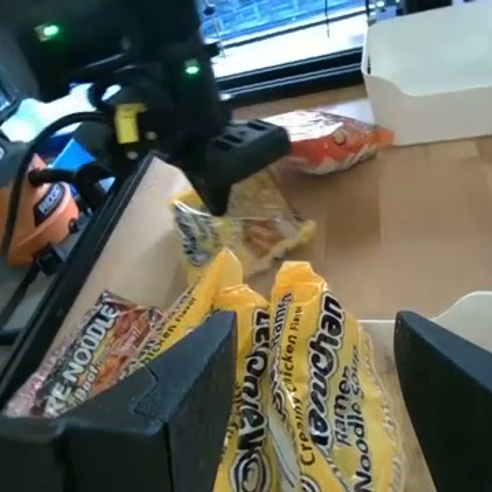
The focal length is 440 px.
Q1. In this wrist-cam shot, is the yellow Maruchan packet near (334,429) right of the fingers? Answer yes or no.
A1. yes

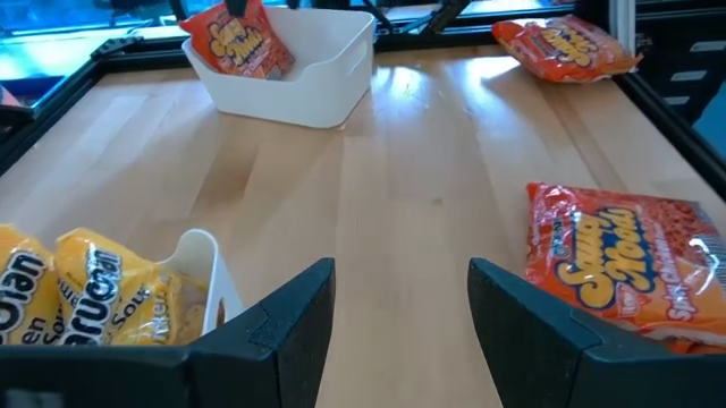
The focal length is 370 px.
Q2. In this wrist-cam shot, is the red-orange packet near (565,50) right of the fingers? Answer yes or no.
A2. yes

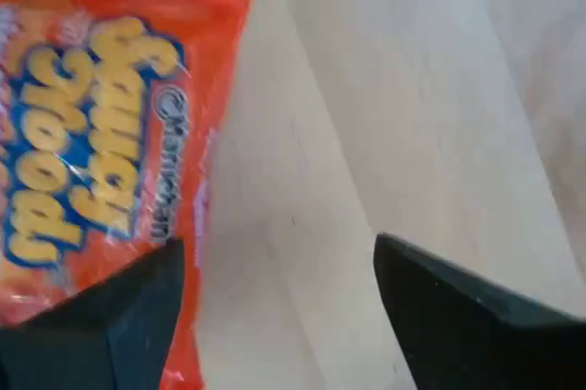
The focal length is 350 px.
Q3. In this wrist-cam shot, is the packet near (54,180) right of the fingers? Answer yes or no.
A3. no

